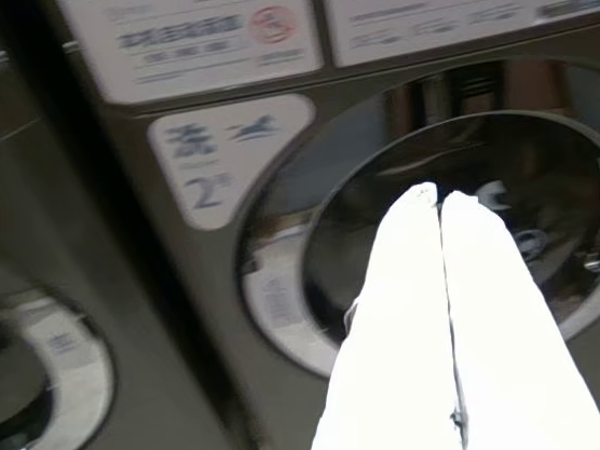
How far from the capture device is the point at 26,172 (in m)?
0.720

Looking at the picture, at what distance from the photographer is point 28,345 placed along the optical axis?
2.908ft

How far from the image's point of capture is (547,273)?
91.3 centimetres

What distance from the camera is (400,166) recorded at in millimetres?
755

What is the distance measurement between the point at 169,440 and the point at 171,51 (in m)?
0.675

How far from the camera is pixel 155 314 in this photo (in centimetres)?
92.8

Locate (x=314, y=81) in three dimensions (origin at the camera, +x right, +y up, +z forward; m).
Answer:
(0.014, 0.130, 0.651)

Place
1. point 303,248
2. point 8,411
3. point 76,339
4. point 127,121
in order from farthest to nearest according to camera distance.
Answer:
1. point 8,411
2. point 76,339
3. point 303,248
4. point 127,121

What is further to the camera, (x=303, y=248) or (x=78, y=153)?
(x=303, y=248)

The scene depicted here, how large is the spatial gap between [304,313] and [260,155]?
0.854 feet

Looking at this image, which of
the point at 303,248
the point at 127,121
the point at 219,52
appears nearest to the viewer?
the point at 219,52

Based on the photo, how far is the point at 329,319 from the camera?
920 millimetres

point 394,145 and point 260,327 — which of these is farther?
point 260,327

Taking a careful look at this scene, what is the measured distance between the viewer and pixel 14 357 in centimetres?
90.1

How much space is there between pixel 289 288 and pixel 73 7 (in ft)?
1.311

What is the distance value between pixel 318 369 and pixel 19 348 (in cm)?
37.5

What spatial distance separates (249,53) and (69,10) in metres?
0.146

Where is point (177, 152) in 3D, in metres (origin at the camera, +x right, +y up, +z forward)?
(-0.116, 0.069, 0.701)

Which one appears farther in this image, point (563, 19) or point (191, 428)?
point (191, 428)

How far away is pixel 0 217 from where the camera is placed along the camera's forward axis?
2.450 feet

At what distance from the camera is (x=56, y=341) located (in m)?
0.885

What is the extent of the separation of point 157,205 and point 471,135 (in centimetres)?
33.7

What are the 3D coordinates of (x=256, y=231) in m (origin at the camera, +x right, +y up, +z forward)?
(-0.046, -0.008, 0.787)
